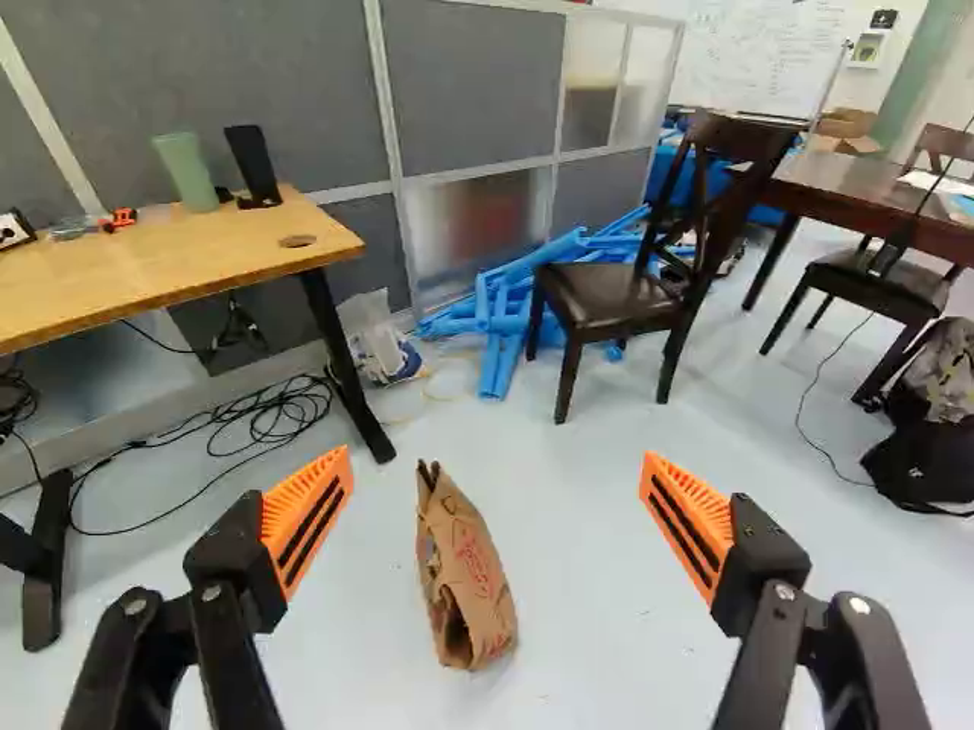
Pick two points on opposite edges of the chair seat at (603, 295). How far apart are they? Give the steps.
Real size: about 39.4 cm
Opposite edges: (548, 295), (668, 295)
Size in the image = 668 - 548 = 120 px
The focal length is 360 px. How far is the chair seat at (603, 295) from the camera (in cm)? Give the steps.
Distance from the camera = focal length * real size / size in the image = 360 * 39.4 / 120 = 118.2 cm
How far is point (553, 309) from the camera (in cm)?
123.4
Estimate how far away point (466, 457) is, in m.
1.221
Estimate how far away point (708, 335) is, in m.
1.782
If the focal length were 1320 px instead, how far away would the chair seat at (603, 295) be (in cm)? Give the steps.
Distance from the camera = focal length * real size / size in the image = 1320 * 39.4 / 120 = 433.4 cm
